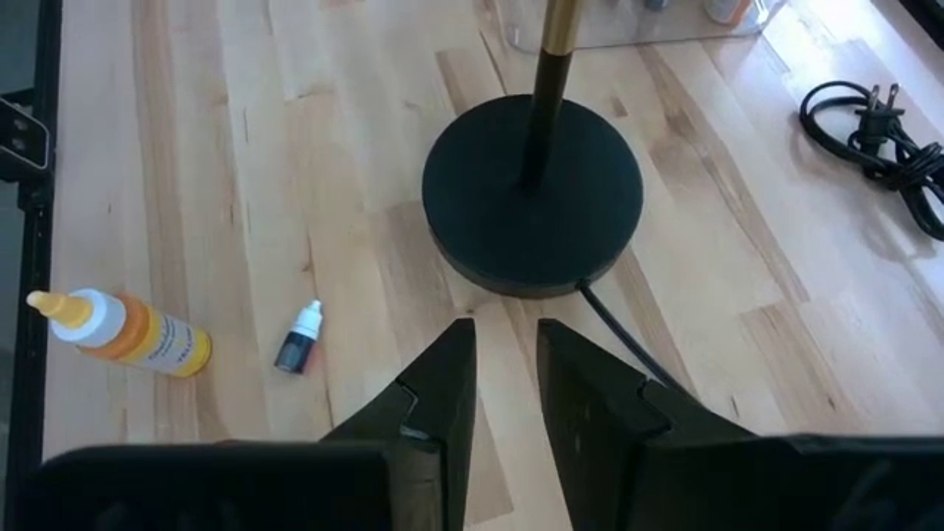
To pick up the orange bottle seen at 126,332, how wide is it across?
3.4 cm
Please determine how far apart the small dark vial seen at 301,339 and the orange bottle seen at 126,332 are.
9.3 cm
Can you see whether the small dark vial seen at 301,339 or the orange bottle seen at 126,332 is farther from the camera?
the small dark vial
